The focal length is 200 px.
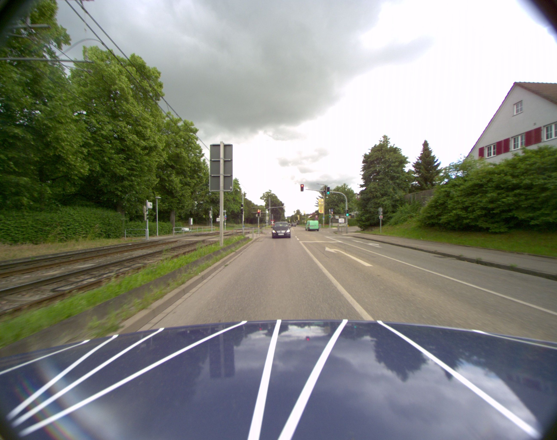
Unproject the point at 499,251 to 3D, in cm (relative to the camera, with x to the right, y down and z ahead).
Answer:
(1004, 135, 894)

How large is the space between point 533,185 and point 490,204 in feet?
6.01

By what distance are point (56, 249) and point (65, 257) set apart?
165 centimetres

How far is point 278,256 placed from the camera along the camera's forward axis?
30.2 ft

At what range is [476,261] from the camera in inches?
303

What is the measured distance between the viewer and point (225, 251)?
30.1 ft

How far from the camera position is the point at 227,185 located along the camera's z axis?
10.3 meters

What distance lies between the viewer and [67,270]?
7198 millimetres

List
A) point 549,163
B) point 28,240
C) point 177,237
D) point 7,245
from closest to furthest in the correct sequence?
point 549,163 → point 7,245 → point 28,240 → point 177,237

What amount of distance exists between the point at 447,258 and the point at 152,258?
13460 millimetres

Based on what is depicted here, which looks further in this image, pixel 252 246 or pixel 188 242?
pixel 188 242

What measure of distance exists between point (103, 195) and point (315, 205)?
6422cm

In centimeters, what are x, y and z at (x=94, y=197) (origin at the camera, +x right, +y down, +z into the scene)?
(-1596, -214, 1689)

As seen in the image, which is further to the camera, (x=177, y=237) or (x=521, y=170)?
(x=177, y=237)

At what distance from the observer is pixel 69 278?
561 centimetres

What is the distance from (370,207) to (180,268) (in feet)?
80.0

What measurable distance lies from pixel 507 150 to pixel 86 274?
29.4 meters

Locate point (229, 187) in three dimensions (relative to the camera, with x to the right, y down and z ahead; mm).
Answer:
(-2654, -1842, 10315)

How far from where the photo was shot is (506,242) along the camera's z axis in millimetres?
9570

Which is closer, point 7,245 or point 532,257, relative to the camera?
point 532,257

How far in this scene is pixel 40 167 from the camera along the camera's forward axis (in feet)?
44.9

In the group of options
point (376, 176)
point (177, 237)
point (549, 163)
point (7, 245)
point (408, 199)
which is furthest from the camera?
point (376, 176)

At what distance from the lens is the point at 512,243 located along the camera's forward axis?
364 inches
